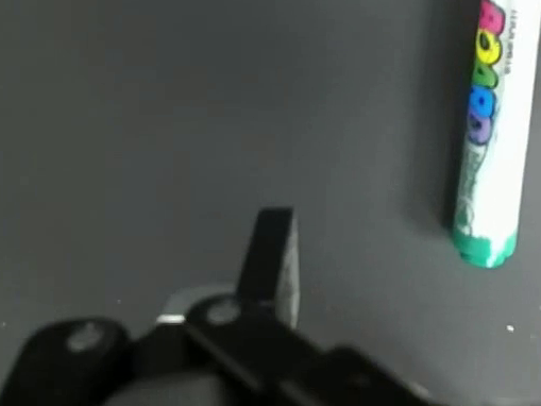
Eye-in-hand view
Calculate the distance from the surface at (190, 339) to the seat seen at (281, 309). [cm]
Can't see any seat.
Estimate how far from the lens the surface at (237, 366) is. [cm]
10.6
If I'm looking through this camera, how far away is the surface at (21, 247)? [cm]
27.5
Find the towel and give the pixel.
Not visible.
